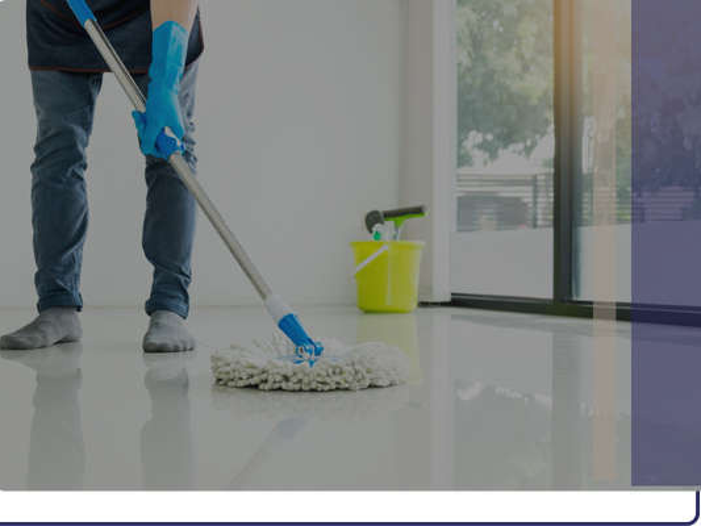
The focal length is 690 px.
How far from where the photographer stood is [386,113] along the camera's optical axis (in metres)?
3.38

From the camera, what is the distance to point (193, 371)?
109cm

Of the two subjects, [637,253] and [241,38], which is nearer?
[637,253]

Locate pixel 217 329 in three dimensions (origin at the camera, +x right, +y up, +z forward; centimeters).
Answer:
(-35, -18, 183)

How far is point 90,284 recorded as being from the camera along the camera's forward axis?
2.79m

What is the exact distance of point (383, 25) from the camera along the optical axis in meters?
3.38

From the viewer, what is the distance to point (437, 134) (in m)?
3.07

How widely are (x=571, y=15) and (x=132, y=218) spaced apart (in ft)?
6.20

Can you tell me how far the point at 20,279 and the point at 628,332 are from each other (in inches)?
86.2

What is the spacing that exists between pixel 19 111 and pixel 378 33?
1.67m

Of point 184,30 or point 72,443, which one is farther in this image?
point 184,30

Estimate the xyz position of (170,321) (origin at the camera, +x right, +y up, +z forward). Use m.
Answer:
(-0.36, -0.12, 1.39)

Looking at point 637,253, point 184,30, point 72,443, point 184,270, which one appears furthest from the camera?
point 637,253

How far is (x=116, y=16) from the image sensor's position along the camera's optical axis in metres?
1.42

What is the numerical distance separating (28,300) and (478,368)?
2.12 m

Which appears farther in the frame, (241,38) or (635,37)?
(241,38)

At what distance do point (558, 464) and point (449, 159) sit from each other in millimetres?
2655

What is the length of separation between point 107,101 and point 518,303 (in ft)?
6.06

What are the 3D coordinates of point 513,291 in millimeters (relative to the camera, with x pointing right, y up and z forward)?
(672, -117, 2860)

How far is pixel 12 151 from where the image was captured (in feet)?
8.79

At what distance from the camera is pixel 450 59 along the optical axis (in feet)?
10.3

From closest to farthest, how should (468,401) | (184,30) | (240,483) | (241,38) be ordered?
(240,483) < (468,401) < (184,30) < (241,38)

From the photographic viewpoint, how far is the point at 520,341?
1.59 m
